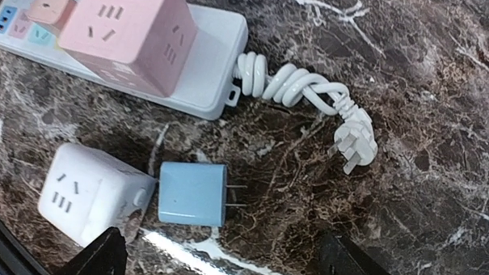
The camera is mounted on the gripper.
Q: Reading the photo left to right like a line of English text, do you come to the white cube adapter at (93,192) before or after the photo's centre?
A: before
Q: Which one, the white cube adapter or the light blue plug at (191,188), is not the leftmost of the two?
A: the light blue plug
